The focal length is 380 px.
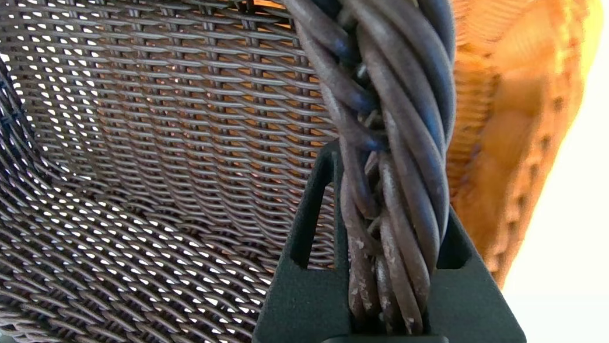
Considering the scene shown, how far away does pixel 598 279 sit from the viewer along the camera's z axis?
24.2cm

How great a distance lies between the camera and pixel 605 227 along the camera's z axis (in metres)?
0.235

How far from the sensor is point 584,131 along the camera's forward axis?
0.758ft

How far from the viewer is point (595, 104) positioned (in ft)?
0.740

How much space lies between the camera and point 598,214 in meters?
0.236

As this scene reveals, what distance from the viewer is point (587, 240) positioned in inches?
9.51
